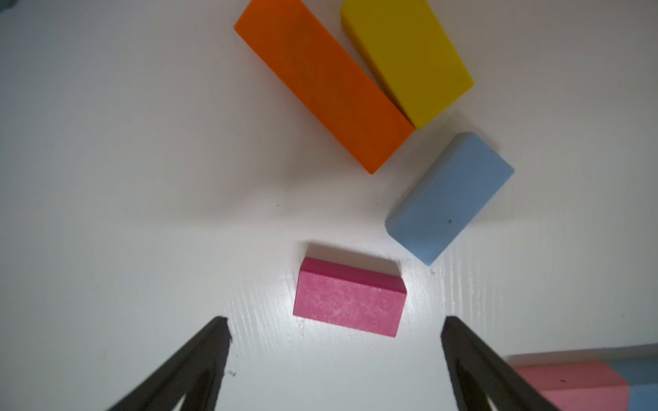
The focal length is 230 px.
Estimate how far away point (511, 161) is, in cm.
12.6
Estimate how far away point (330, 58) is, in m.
0.11
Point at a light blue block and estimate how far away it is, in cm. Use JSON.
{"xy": [469, 172], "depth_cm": 11.7}
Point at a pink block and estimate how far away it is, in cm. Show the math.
Pixel: (345, 296)
Edge pixels: (297, 285), (402, 308)
Size in pixels = sqrt((402 - 297)^2 + (308 - 285)^2) = 107 px
Real size ≈ 6.0 cm
Distance = focal length * real size / size in pixels = 230 * 6.0 / 107 = 12.9 cm
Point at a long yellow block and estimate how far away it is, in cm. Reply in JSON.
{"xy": [394, 30], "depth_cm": 10.9}
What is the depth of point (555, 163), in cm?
12.4
